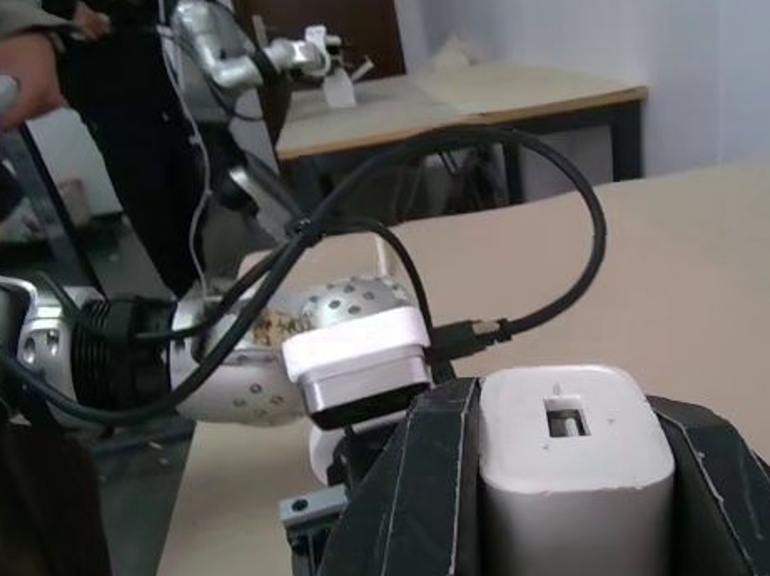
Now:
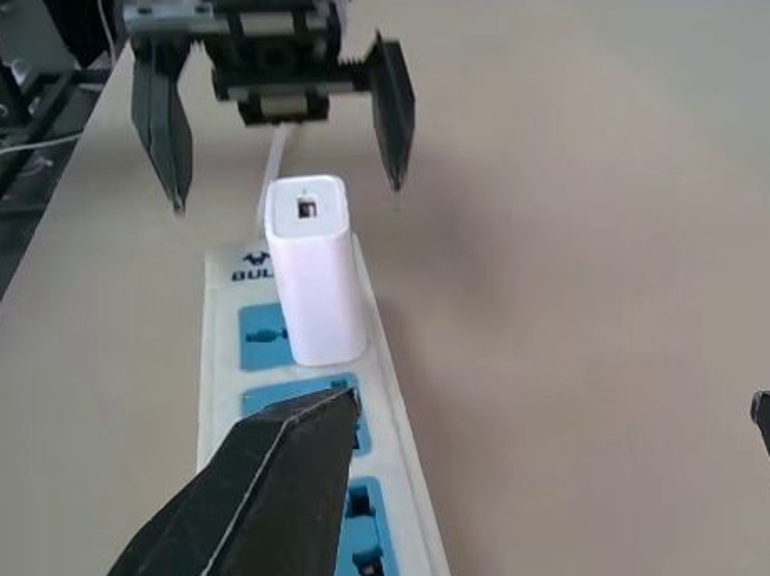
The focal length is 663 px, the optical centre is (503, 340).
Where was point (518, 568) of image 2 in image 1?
out of view
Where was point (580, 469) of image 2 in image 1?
out of view
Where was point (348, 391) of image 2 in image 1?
on the gripper
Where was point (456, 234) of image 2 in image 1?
hidden
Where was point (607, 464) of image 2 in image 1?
out of view
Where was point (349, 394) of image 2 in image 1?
on the gripper
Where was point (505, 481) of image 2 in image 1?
out of view
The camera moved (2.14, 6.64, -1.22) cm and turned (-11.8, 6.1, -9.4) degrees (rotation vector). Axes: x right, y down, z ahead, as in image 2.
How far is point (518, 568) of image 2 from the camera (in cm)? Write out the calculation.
In image 1: out of view, so can't triangulate
Estimated depth: about 19.3 cm
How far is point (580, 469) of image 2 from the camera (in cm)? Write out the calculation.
In image 1: out of view, so can't triangulate
Estimated depth: about 22.2 cm
